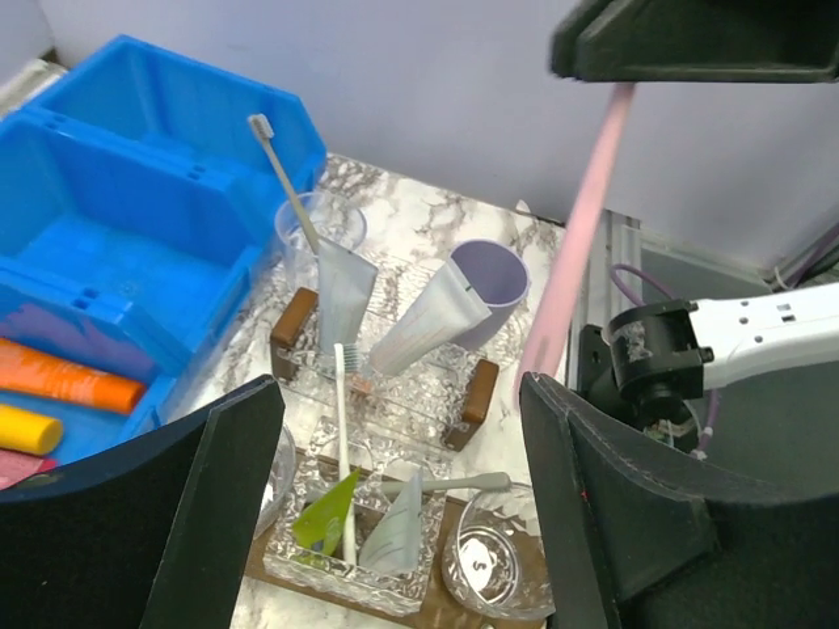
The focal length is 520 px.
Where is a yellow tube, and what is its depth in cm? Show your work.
Location: (30, 433)
Edge pixels: (25, 453), (32, 413)
Size in the image = √((32 - 25)² + (453 - 413)²) = 41 px
Actual size ≈ 3.0 cm
Depth = focal length · actual size / size in the image = 520 · 3.0 / 41 = 38.0 cm
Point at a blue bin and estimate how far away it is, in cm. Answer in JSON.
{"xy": [167, 105], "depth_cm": 58.9}
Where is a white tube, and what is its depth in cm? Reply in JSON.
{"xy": [447, 308], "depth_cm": 37.4}
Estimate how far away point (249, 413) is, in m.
0.12
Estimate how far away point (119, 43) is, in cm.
53.3
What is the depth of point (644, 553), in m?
0.07
